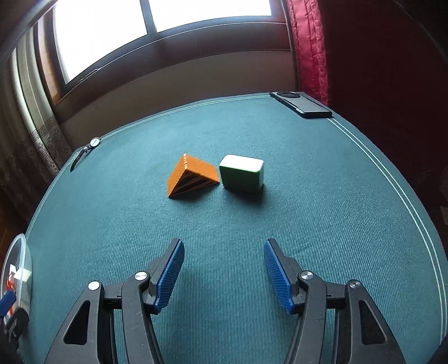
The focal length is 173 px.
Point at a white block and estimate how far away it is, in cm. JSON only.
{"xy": [242, 173], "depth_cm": 15.6}
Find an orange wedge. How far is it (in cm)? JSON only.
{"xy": [193, 176], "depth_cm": 17.1}
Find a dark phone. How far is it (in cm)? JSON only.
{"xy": [302, 105], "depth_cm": 29.7}
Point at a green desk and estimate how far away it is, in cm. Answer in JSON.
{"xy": [336, 224], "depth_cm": 13.2}
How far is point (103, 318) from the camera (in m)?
0.05
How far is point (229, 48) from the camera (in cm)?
41.7
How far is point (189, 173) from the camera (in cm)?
16.7
